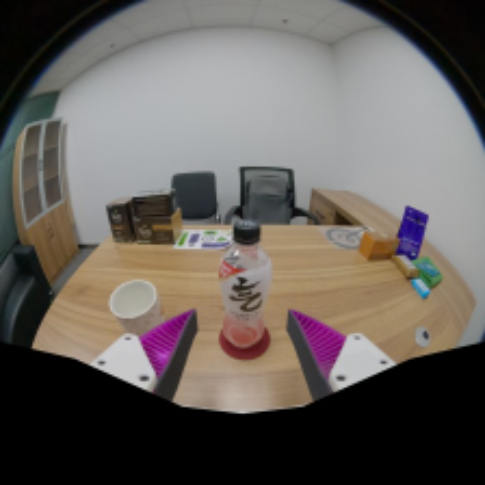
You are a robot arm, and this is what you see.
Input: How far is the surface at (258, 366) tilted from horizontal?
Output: 0°
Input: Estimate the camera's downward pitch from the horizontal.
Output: 29°
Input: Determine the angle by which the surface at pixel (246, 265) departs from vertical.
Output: 39°
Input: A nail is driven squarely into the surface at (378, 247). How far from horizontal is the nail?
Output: 2°
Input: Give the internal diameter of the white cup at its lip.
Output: 8 cm
